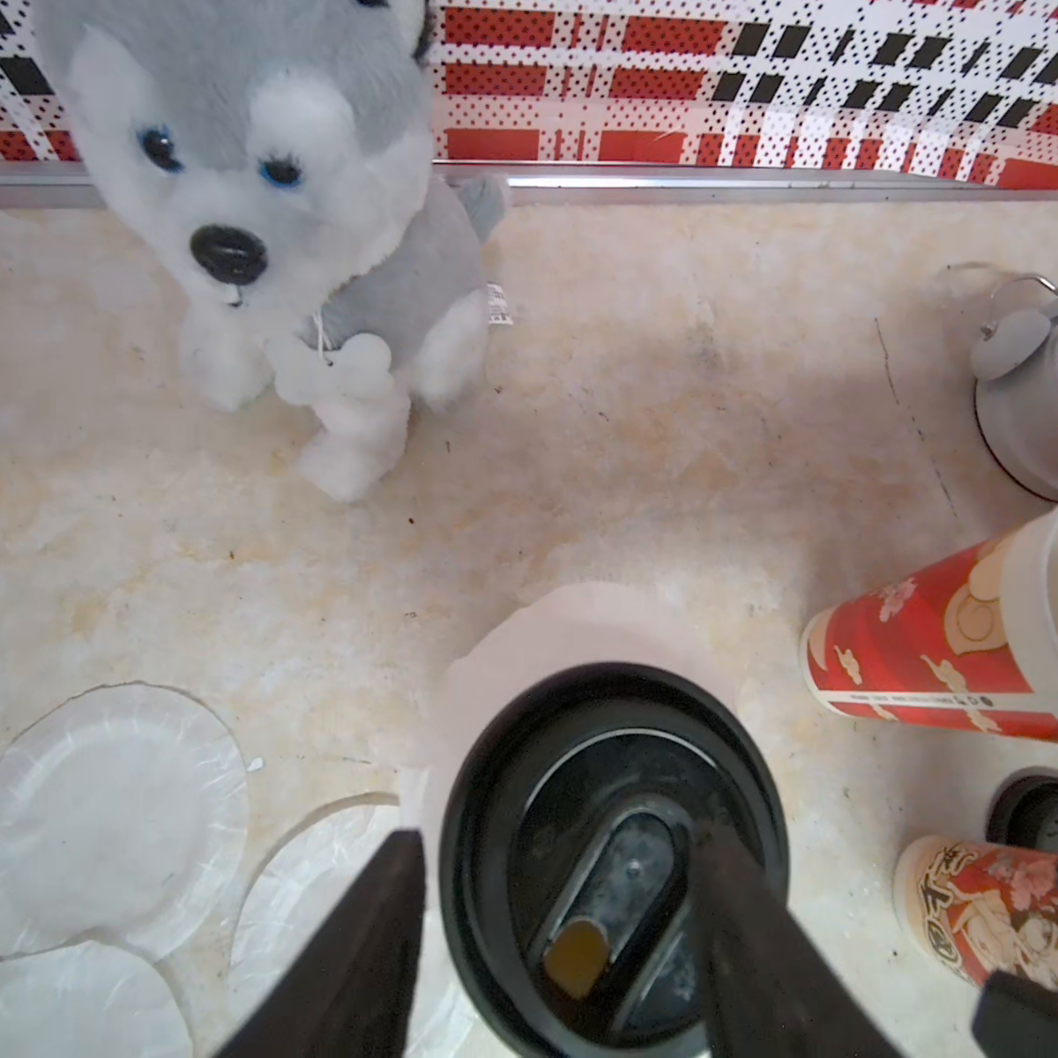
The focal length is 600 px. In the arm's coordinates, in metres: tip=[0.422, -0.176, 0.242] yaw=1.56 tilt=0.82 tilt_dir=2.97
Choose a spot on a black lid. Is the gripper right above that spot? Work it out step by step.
Black lid: pixel (613, 758)
Where the gripper would land: (524, 824)
Gap right in the image ≈ 0.021 m
Gap up in the image ≈ 0.013 m
Image right, in the arm's axes = (cos(yaw), sin(yaw)) = (cos(1.56), sin(1.56)) = (0.011, 1.000)
Image up, in the arm's axes = (-sin(yaw), cos(yaw)) = (-1.000, 0.011)
Move = gap right × image right + gap up × image up = 0.021 × (0.011, 1.000) + 0.013 × (-1.000, 0.011) = (-0.013, 0.021) m
Goal = tip + move = (0.422, -0.176) + (-0.013, 0.021) = (0.409, -0.155) m
Distance to move = √((-0.013)² + 0.021²) = 0.025 m
Lined up (within 0.02 m)? 0.025 ≥ 0.02, so no
